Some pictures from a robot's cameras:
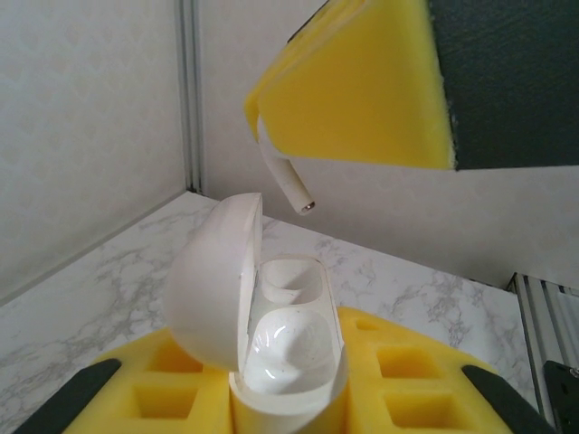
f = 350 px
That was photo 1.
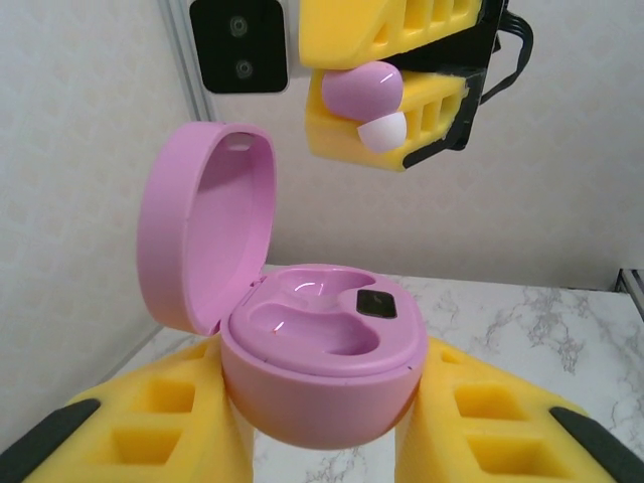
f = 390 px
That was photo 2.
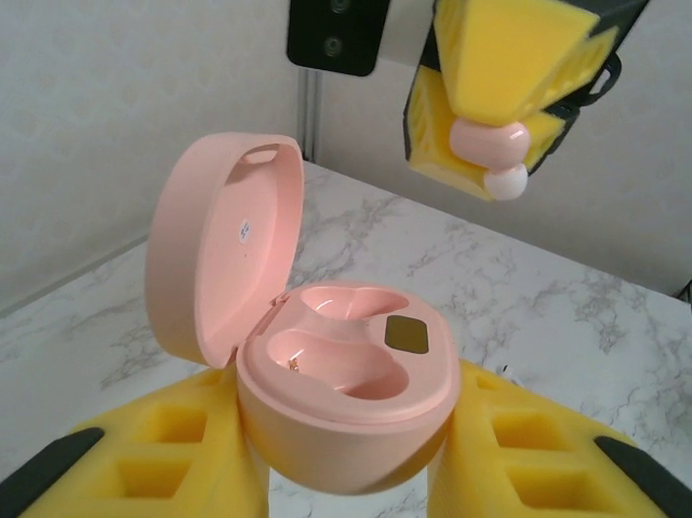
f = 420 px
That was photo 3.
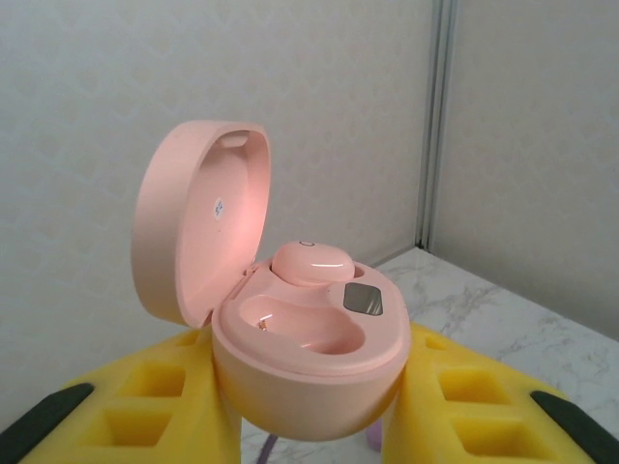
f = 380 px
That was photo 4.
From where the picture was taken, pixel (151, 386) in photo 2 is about 0.066 meters away.
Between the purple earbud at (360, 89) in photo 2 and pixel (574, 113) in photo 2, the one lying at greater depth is pixel (574, 113) in photo 2.
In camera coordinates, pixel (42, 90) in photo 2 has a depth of 0.486 meters.
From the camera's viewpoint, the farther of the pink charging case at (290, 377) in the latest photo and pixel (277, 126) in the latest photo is pixel (277, 126) in the latest photo.
